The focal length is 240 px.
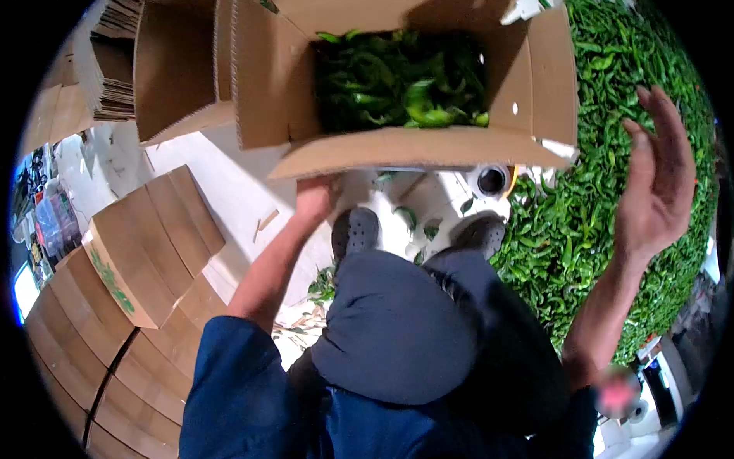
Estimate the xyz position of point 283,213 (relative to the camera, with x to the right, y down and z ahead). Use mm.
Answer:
(-224, -43, 606)

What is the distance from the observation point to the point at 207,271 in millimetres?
716

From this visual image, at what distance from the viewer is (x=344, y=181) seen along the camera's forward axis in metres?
0.559

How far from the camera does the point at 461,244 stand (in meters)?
0.595

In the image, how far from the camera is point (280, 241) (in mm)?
408

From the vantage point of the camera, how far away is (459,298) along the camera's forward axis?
0.456 metres

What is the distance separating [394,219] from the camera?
591mm

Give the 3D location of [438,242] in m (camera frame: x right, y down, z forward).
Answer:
(0.189, 0.034, 0.607)

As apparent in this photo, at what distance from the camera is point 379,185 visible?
555 mm

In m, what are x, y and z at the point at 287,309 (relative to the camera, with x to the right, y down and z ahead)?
(-0.286, 0.285, 0.785)

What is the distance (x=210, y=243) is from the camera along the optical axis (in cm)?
59.4

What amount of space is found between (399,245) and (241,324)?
0.455 meters

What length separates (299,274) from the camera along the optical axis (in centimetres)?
70.0

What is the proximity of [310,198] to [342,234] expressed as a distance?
148 mm

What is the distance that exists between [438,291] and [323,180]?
33.2 centimetres
